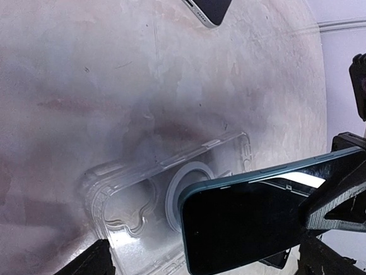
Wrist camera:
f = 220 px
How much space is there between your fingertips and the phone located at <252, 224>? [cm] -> 3.9 cm
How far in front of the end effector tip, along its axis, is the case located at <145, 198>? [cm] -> 4.1 cm
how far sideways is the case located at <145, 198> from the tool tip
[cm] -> 3.6 cm left
